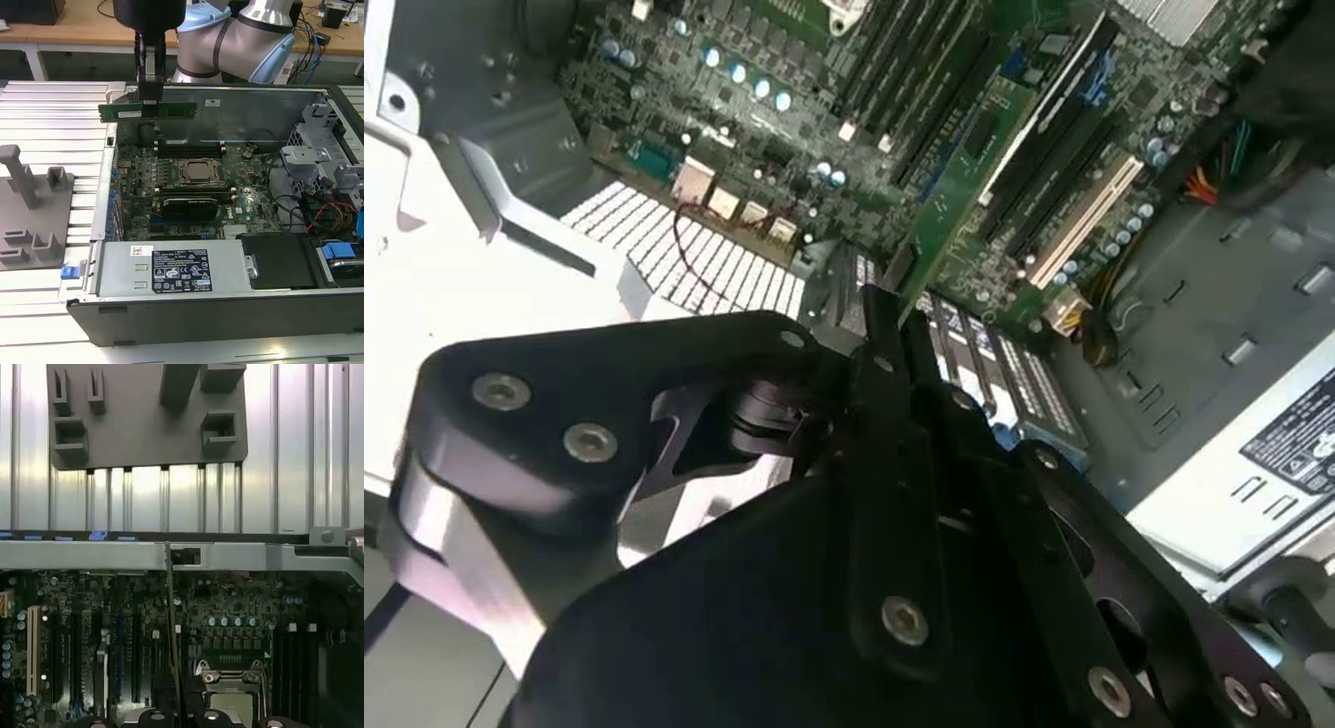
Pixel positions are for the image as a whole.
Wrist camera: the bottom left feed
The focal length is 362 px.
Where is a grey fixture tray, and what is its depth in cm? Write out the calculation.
Location: (138, 430)
Edges: (48, 400), (244, 396)
Size in the image = √((244 − 48)² + (400 − 396)²) = 196 px
True size ≈ 20.3 cm
Distance from the camera = focal length × true size ÷ size in the image = 362 × 20.3 ÷ 196 = 37.5 cm
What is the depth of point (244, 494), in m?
0.388
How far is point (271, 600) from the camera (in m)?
0.371
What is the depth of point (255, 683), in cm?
36.6
